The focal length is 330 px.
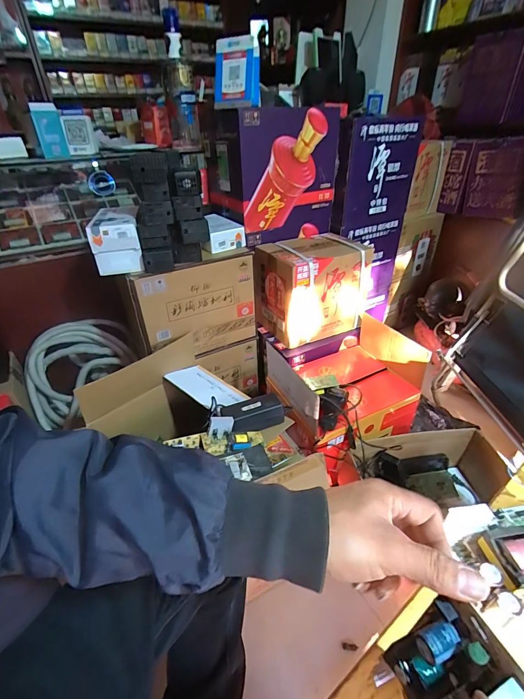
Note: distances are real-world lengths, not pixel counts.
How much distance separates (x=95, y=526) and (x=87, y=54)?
6.974 feet

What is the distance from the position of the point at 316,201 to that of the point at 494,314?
681 millimetres

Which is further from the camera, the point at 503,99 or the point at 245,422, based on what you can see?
the point at 503,99

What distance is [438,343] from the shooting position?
1443 mm

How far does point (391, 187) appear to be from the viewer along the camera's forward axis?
119.5 centimetres

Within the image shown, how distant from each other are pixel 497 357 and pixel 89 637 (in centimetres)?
117.5

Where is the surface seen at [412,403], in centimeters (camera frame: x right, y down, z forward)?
(45.6, 16.4, 100.9)

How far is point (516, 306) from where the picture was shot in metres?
1.00

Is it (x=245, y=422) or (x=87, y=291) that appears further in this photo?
(x=87, y=291)

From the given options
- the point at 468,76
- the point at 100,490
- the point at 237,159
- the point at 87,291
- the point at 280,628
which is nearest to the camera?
the point at 100,490

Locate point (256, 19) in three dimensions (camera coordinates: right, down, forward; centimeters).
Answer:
(-3.2, -199.3, 201.7)

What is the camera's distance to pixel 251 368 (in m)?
1.26

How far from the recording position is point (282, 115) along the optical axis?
37.27 inches

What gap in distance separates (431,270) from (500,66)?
78.5 centimetres

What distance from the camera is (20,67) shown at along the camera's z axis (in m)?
1.45

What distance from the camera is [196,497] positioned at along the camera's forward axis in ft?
0.74

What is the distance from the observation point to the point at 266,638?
0.76 m

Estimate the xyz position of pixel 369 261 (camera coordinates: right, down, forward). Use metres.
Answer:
(0.349, -0.285, 1.081)

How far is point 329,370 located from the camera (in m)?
1.09

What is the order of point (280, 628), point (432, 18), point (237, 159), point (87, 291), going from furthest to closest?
point (432, 18) > point (87, 291) > point (237, 159) > point (280, 628)

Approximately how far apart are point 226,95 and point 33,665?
126.0cm

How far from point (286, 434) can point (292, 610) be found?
0.40m

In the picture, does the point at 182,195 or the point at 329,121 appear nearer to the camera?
the point at 182,195
